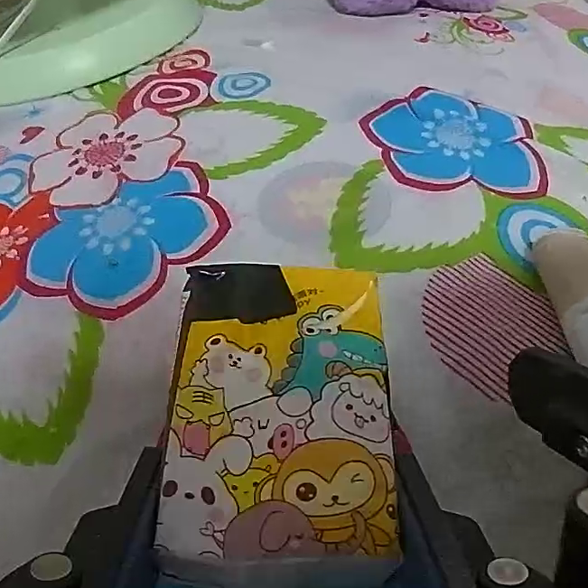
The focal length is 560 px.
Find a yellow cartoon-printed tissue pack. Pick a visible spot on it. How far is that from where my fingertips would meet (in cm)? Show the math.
Where the fingertips would meet: pixel (272, 465), depth ≈ 13.1 cm
Yellow cartoon-printed tissue pack: pixel (279, 485), depth ≈ 10.3 cm
Ahead = object depth - fingertip depth = 10.3 - 13.1 = -2.8 cm
Right of the fingertips ≈ 0.1 cm
Down from the fingertips ≈ -0.3 cm
Total distance = √(ahead² + right² + down²) = √((-2.8)² + 0.1² + (-0.3)²) = 2.8 cm
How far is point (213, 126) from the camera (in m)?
0.231
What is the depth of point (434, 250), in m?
0.175
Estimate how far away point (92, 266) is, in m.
0.180
